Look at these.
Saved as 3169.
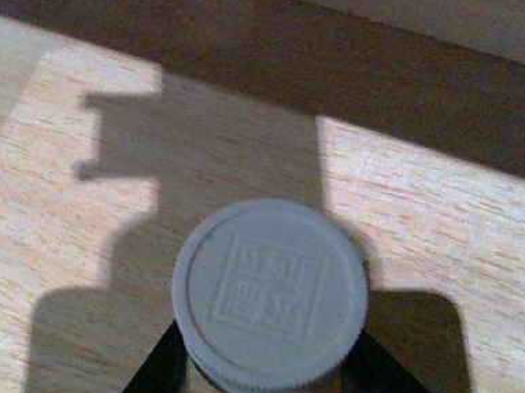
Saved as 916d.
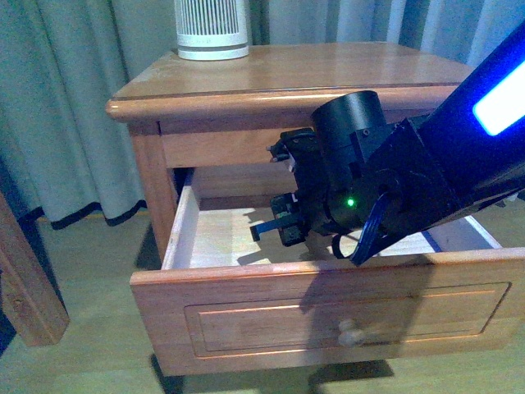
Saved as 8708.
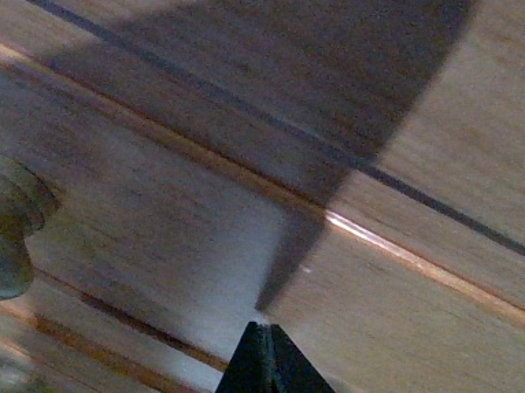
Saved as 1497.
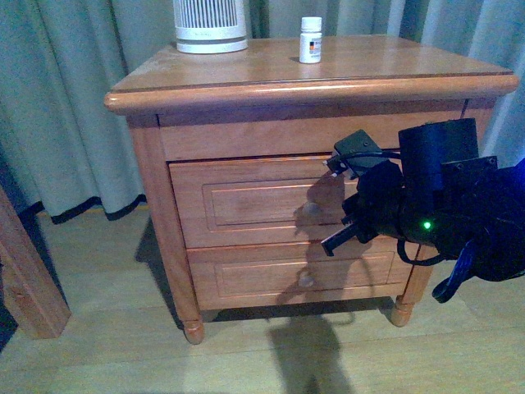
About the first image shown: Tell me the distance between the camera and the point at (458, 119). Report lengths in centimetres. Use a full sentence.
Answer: The estimated depth of the point at (458, 119) from the camera is 15.8 cm.
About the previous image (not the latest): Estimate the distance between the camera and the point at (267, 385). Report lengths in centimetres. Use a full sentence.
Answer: The point at (267, 385) is at a depth of 7.8 cm.
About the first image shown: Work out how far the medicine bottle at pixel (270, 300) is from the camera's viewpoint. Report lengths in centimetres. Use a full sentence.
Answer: Seen from the camera, the medicine bottle at pixel (270, 300) lies at a depth of 8.0 cm.
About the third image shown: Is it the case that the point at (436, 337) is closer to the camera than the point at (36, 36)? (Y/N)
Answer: N
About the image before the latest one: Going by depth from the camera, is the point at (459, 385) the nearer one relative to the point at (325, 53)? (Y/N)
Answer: N
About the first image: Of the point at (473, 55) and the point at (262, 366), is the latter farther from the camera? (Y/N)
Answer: N
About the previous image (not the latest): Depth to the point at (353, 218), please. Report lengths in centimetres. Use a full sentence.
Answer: The depth of the point at (353, 218) is 7.5 cm.
